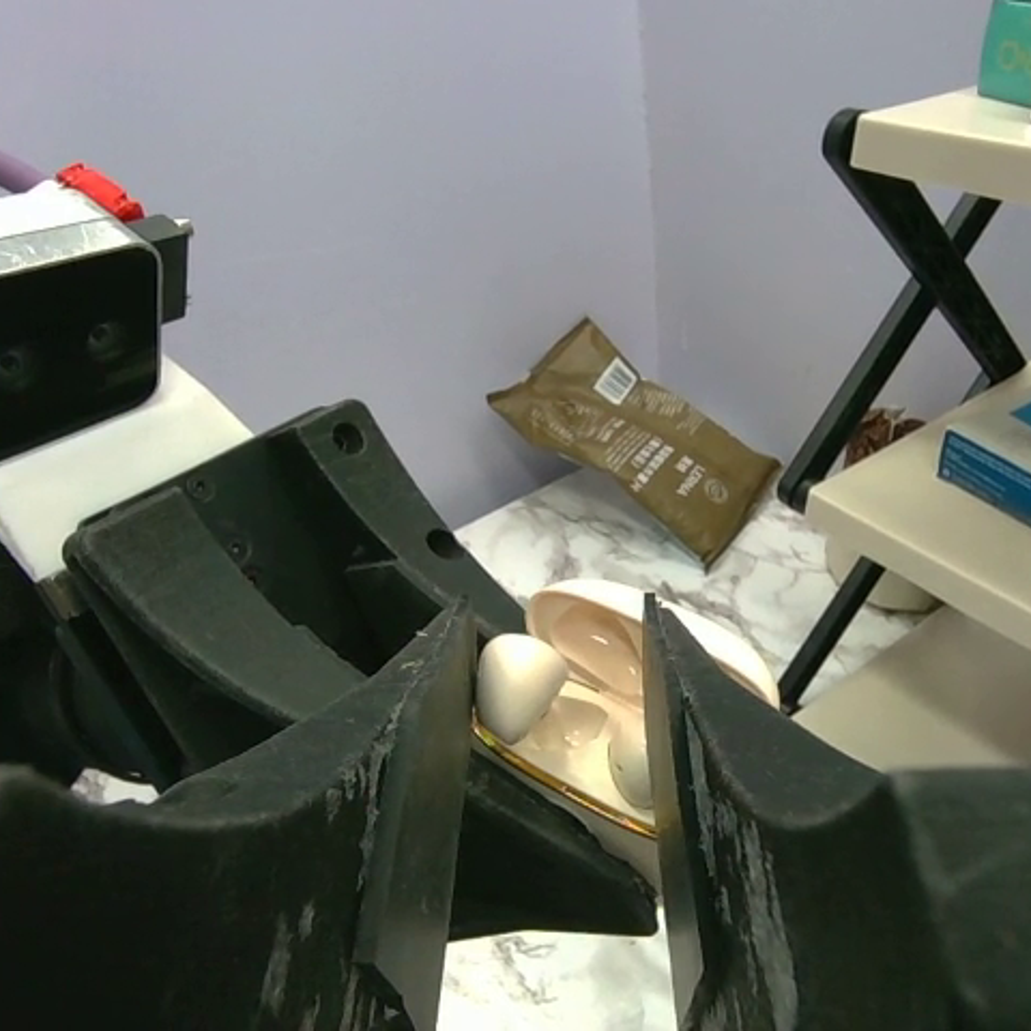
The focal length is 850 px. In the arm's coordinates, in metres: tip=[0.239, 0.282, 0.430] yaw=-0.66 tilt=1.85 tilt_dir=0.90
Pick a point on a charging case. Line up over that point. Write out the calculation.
Charging case: at (589, 621)
Where the gripper would land: (564, 690)
Gap right in the picture ≈ 0.005 m
Gap up in the picture ≈ 0.009 m
Picture right, in the arm's axes = (cos(yaw), sin(yaw)) = (cos(-0.66), sin(-0.66)) = (0.790, -0.613)
Picture up, in the arm's axes = (-sin(yaw), cos(yaw)) = (0.613, 0.790)
Move = gap right × picture right + gap up × picture up = 0.005 × (0.790, -0.613) + 0.009 × (0.613, 0.790) = (0.009, 0.004) m
Target = tip + move = (0.239, 0.282) + (0.009, 0.004) = (0.248, 0.286) m
Length of the move = √(0.009² + 0.004²) = 0.010 m
Lined up to begin with (within 0.02 m)? 0.010 < 0.02, so yes
